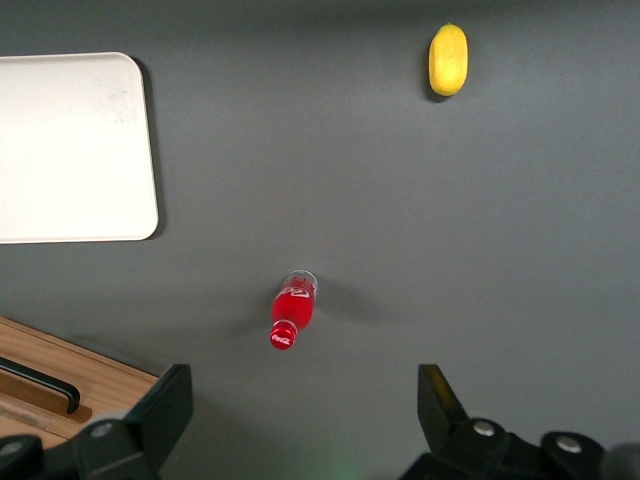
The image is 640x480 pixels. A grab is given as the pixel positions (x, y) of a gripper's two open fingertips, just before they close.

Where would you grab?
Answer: [[264, 333], [307, 334]]

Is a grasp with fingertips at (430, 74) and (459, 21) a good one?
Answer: No

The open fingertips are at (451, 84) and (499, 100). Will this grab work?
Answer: No

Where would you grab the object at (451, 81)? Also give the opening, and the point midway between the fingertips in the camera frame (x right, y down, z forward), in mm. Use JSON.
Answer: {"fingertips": [[420, 62], [468, 61]], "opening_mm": 66, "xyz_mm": [164, -245, 523]}

